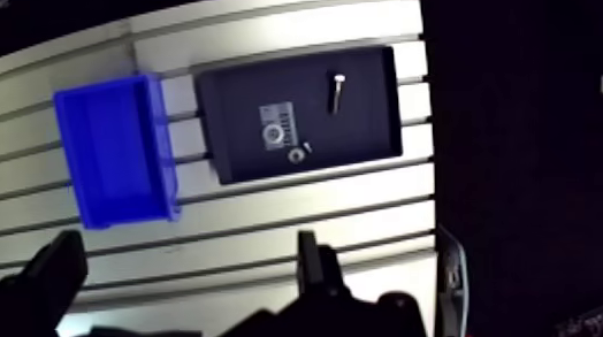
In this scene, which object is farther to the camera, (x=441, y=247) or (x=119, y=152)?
(x=441, y=247)

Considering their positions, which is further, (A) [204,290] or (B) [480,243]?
(B) [480,243]

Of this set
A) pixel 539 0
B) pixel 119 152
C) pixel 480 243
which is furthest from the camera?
pixel 480 243

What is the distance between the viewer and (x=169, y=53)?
18.06 inches

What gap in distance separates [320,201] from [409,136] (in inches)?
5.25

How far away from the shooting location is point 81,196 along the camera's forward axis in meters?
0.423

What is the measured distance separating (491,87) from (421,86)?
47.01 inches

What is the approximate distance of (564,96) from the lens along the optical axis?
5.183ft

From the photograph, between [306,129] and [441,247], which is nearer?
[306,129]

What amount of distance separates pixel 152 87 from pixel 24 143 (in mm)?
205

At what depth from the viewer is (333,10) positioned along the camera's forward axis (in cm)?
46.6

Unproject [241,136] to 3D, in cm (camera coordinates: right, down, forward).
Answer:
(-6.7, -3.6, 48.9)

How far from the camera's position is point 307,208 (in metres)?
0.531

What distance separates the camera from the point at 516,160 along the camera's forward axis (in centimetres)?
163.1

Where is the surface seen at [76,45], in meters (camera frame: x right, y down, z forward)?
(-0.252, -0.143, 0.440)

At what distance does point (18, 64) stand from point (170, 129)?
0.209 meters

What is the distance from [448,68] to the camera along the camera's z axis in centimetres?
149.1

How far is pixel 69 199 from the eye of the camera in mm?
492

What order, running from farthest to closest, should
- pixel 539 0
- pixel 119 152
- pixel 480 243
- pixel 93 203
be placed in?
pixel 480 243, pixel 539 0, pixel 119 152, pixel 93 203

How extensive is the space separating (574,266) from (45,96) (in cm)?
223.8

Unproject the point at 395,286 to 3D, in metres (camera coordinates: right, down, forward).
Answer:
(0.127, 0.156, 0.565)

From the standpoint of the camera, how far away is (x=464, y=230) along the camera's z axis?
1.692 m

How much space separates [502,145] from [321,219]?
1320mm
